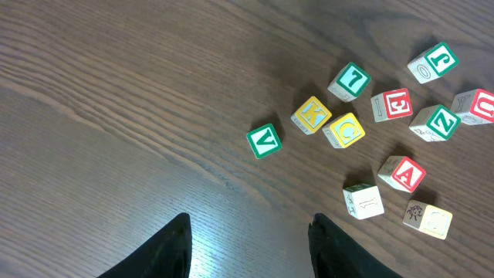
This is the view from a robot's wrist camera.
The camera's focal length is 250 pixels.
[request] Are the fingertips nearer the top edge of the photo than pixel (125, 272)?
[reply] yes
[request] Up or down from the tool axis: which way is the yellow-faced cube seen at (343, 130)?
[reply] down
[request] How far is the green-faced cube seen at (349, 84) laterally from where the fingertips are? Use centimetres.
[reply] right by 11.0
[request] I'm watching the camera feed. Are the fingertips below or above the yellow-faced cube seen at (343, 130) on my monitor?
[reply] below
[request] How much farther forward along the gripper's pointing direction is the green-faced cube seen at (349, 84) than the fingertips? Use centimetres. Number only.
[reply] 20.1
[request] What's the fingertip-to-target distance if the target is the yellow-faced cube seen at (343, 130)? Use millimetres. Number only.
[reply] 208
